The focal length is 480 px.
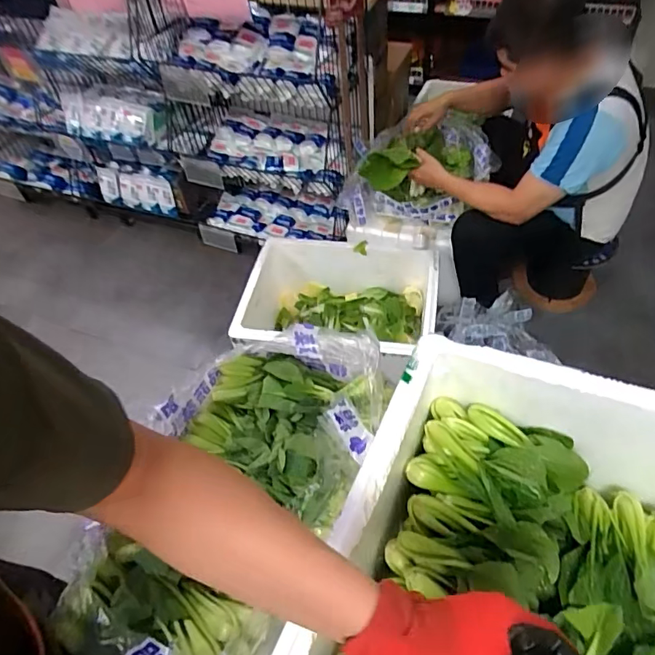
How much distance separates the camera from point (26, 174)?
2.461 metres

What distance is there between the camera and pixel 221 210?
207.4 centimetres

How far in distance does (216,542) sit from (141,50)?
1704 mm

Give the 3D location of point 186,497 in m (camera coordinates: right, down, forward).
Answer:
(-0.103, 0.125, 0.351)

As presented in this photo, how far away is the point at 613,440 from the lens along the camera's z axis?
575mm

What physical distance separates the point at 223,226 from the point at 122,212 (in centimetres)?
68.1

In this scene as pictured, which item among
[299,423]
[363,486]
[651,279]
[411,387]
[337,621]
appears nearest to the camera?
[337,621]

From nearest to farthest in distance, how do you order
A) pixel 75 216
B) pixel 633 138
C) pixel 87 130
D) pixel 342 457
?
pixel 342 457, pixel 633 138, pixel 87 130, pixel 75 216

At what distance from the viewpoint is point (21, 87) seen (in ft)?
7.398

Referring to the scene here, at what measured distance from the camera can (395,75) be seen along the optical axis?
92.61 inches

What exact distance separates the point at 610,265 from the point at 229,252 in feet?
5.259

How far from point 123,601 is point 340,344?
46.2 centimetres

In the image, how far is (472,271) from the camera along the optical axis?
1.767 m

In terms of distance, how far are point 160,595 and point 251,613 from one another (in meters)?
0.122

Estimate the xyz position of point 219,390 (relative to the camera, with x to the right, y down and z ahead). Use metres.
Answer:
(-0.172, 0.102, 0.778)

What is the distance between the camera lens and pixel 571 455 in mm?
586

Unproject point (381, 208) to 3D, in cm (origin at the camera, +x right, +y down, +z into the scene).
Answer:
(19.1, -41.7, 169.1)

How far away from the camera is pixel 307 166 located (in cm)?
177.8

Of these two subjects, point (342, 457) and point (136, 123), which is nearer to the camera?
point (342, 457)

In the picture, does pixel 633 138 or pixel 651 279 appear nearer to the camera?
pixel 633 138

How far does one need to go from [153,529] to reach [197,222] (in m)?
1.837

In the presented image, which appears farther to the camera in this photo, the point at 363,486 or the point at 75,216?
the point at 75,216

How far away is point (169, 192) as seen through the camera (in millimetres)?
2170
